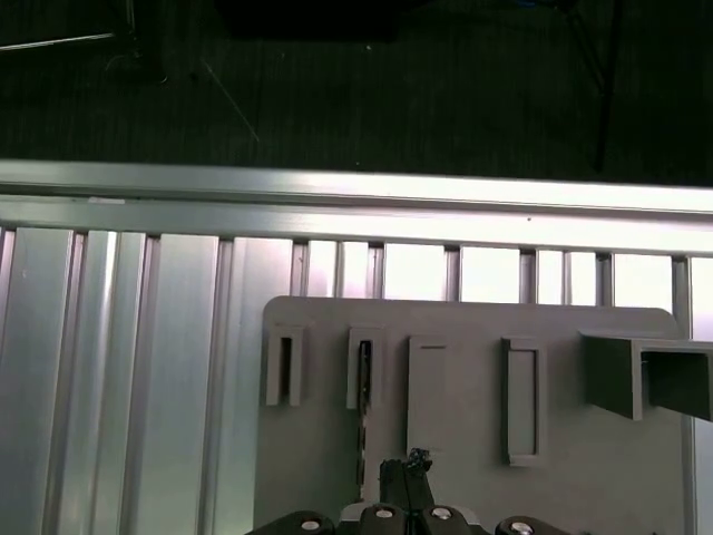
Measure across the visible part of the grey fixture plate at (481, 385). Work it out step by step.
True size ≈ 20.8 cm
Edge pixels: (259, 411), (679, 420)
Size in the image = √((679 − 259)² + (420 − 411)²) = 420 px
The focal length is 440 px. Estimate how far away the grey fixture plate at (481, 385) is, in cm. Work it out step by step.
Depth = focal length × true size / size in the image = 440 × 20.8 / 420 = 21.8 cm
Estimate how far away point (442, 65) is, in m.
1.078
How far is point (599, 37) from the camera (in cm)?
102.6
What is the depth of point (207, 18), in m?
1.089
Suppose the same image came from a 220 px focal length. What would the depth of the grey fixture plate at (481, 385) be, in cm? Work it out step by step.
Depth = focal length × true size / size in the image = 220 × 20.8 / 420 = 10.9 cm
